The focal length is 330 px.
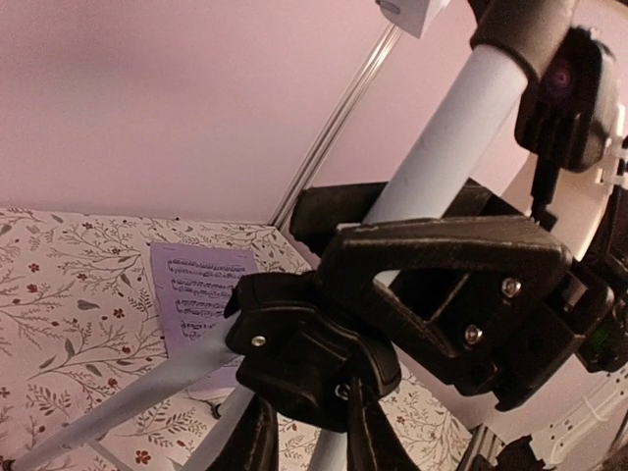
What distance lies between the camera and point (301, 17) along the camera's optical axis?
561 millimetres

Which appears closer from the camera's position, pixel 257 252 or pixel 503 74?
pixel 503 74

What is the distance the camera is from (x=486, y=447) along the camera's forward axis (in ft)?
1.70

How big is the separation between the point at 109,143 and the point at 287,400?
54.8cm

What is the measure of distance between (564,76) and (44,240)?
0.59 m

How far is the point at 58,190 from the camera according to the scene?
1.483ft

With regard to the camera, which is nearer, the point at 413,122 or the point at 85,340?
the point at 85,340

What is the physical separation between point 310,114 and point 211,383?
24.15 inches

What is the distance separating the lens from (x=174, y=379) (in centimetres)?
10.6

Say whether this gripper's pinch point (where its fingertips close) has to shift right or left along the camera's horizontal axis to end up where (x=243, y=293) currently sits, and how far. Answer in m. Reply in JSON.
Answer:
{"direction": "left", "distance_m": 0.020}

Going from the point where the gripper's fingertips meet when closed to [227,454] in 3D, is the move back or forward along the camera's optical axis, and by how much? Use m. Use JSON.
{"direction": "back", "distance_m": 0.036}

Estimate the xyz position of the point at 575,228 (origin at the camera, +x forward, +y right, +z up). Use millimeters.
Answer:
(107, 108, 1)

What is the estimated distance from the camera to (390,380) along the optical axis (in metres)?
0.10

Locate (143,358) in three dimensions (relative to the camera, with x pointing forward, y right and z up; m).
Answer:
(0.359, -0.207, -0.158)

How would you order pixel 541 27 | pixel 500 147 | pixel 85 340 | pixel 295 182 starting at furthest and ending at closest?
1. pixel 295 182
2. pixel 500 147
3. pixel 85 340
4. pixel 541 27

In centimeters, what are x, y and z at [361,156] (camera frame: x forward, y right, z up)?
(79.3, 12.2, 18.0)

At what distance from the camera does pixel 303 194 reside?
0.322ft

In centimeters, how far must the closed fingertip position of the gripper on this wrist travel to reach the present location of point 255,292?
3.8

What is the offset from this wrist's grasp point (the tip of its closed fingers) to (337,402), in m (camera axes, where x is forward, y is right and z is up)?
(-0.005, 0.007, 0.002)

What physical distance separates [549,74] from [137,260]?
55.9 cm

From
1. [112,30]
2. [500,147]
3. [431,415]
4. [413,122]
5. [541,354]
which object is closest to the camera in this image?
[541,354]

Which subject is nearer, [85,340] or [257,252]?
[85,340]

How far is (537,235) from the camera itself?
9.1cm

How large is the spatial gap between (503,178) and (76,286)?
757mm

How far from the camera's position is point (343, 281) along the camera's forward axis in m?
0.08

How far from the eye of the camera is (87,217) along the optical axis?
50.1 centimetres

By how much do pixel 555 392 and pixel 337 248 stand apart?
0.73m
